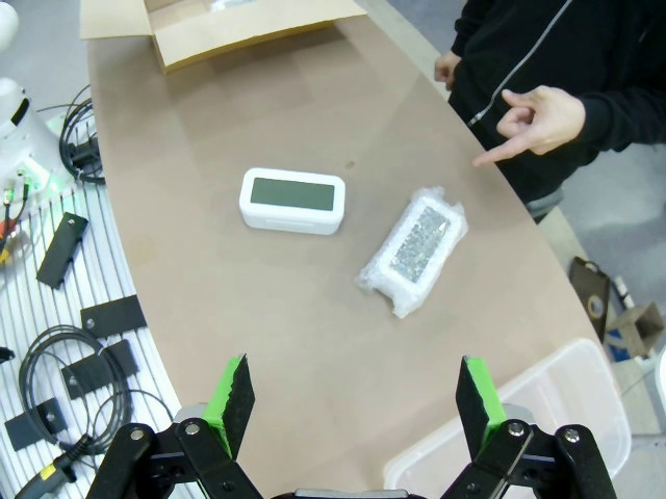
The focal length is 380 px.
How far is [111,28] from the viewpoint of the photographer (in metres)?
0.48

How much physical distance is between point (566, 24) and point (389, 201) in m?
0.42

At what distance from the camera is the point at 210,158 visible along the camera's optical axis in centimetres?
54.3

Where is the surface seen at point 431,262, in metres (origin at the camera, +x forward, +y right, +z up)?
(0.468, 0.125, -0.006)

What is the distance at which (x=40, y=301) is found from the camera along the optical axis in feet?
1.86

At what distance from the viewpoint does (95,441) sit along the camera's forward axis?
1.617ft

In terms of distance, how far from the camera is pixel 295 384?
44.8 centimetres

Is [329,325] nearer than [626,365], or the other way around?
[329,325]

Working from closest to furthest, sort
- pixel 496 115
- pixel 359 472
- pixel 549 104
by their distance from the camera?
pixel 549 104
pixel 359 472
pixel 496 115

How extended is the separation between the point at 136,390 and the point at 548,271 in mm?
704

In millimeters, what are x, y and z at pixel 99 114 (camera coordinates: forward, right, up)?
(553, -420, 257)

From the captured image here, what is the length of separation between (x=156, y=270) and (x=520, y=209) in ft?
1.88

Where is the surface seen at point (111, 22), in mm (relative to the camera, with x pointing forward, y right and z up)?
(485, -386, 411)

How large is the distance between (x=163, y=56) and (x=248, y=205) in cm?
27.4

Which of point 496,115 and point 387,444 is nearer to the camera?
point 387,444

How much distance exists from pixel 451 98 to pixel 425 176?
1.018 feet

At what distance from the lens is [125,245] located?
1.581 ft

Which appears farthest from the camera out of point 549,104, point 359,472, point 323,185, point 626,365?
point 626,365

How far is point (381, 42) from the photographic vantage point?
0.68m

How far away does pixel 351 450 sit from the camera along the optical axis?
16.74 inches

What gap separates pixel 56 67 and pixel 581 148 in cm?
254.2

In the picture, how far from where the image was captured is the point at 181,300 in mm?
466

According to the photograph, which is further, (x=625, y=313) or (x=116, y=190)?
(x=625, y=313)
